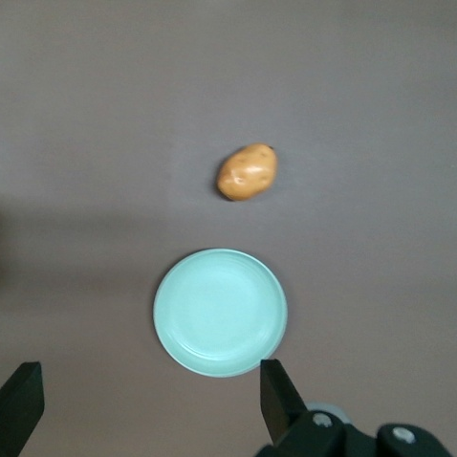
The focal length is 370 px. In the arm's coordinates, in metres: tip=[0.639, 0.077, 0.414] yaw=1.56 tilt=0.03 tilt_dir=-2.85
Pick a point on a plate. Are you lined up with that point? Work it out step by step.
Plate: pixel (219, 311)
Where the gripper would land: (176, 238)
Gap right in the picture ≈ 0.064 m
Gap up in the picture ≈ -0.113 m
Picture right, in the arm's axes = (cos(yaw), sin(yaw)) = (cos(1.56), sin(1.56)) = (0.011, 1.000)
Picture up, in the arm's axes = (-sin(yaw), cos(yaw)) = (-1.000, 0.011)
Move = gap right × picture right + gap up × picture up = 0.064 × (0.011, 1.000) + (-0.113) × (-1.000, 0.011) = (0.114, 0.063) m
Goal = tip + move = (0.639, 0.077) + (0.114, 0.063) = (0.753, 0.140) m
Distance to move = √(0.114² + 0.063²) = 0.130 m
Lined up (within 0.02 m)? 0.130 ≥ 0.02, so no
